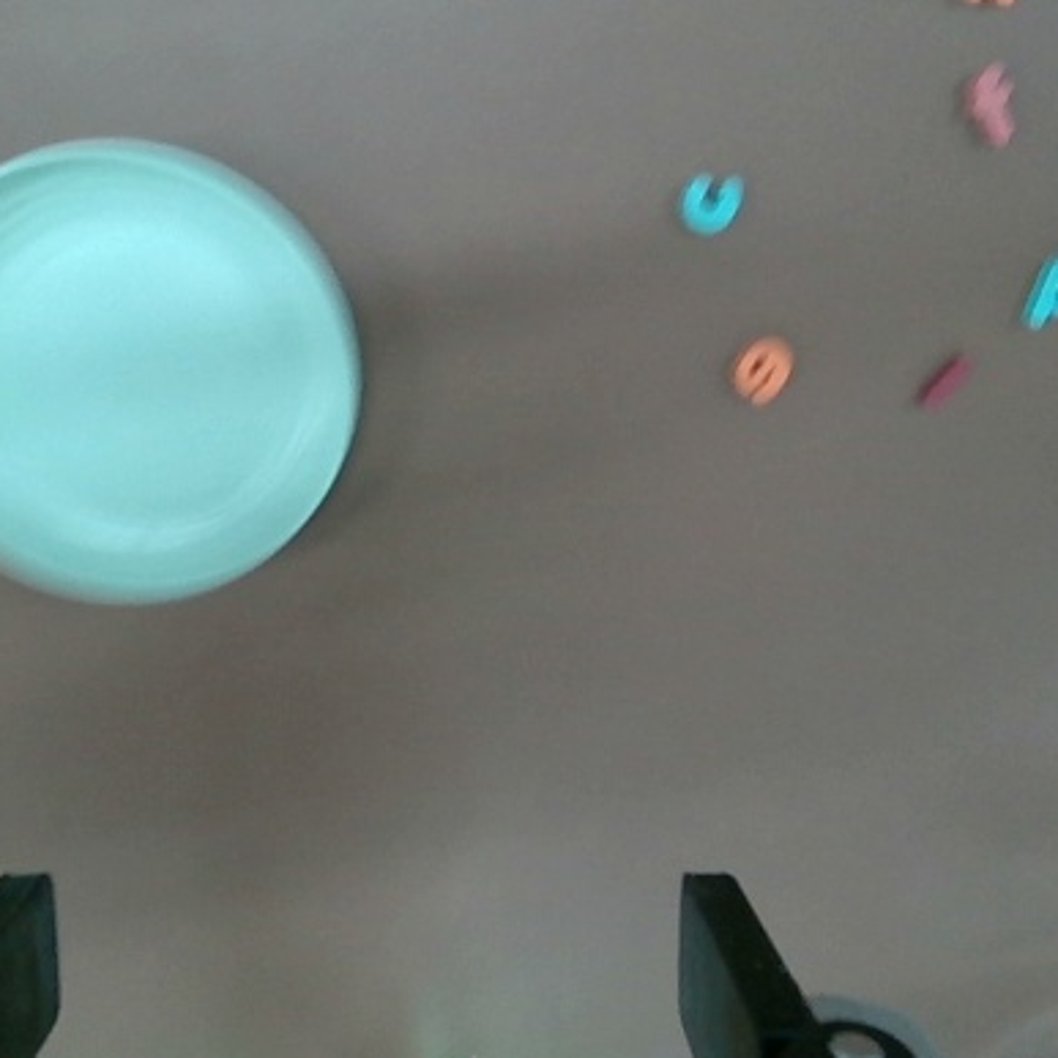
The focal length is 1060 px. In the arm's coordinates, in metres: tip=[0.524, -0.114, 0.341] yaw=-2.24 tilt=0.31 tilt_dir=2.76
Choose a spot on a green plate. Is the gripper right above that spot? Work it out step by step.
Green plate: at (116, 370)
Going straight down, the gripper lands at: (343, 362)
Offset right in the image ≈ -0.099 m
Offset up in the image ≈ -0.003 m
Image right, in the arm's axes = (cos(yaw), sin(yaw)) = (cos(-2.24), sin(-2.24)) = (-0.620, -0.784)
Image up, in the arm's axes = (-sin(yaw), cos(yaw)) = (0.784, -0.620)
Move = offset right × image right + offset up × image up = -0.099 × (-0.620, -0.784) + (-0.003) × (0.784, -0.620) = (0.059, 0.079) m
New position = tip + move = (0.524, -0.114) + (0.059, 0.079) = (0.583, -0.035) m
Length of the move = √(0.059² + 0.079²) = 0.099 m
Lined up (within 0.02 m)? 0.099 ≥ 0.02, so no
